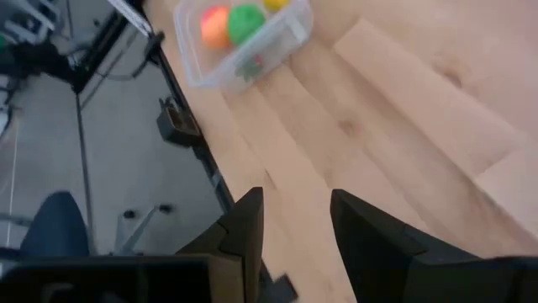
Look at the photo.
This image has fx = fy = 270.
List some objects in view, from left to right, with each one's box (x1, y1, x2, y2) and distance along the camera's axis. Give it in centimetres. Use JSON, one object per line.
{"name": "blue office chair", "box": [0, 192, 89, 262], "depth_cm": 127.6}
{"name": "clear plastic container", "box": [175, 0, 314, 92], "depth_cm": 29.2}
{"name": "orange ball", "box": [200, 6, 230, 49], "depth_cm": 36.4}
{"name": "green ball", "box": [228, 4, 266, 45], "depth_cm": 33.1}

